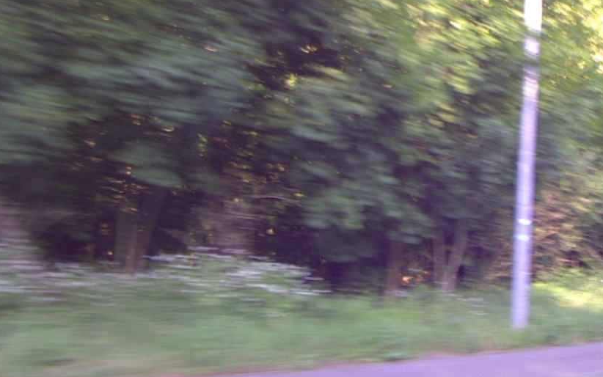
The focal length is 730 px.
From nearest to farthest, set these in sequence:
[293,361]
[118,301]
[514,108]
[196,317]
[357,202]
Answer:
[293,361] < [196,317] < [118,301] < [357,202] < [514,108]

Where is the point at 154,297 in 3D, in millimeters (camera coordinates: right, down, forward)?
(-1668, 1226, 8687)

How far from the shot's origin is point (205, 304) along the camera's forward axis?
8411 mm

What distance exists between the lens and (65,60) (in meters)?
7.67

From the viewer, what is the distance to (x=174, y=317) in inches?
325

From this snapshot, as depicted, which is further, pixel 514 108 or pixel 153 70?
pixel 514 108

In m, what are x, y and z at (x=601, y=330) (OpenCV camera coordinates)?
(4.25, 1.92, 9.77)

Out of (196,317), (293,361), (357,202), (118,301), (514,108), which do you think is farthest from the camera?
(514,108)

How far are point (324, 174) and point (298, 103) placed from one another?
1.01m

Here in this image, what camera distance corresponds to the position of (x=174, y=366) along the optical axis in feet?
23.0

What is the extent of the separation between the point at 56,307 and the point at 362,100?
413cm

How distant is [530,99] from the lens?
32.0ft

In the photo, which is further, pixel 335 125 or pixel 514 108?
pixel 514 108

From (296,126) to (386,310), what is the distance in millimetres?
2733

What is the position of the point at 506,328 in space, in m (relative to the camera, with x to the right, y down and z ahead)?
(2.65, 1.74, 9.09)

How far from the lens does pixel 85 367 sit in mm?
6678

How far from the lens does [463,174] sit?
11.1m

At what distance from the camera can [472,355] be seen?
26.8 feet

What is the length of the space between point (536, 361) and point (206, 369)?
142 inches

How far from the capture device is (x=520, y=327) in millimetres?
9329

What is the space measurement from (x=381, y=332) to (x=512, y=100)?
197 inches

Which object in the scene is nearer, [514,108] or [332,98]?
[332,98]

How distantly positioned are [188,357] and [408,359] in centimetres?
232
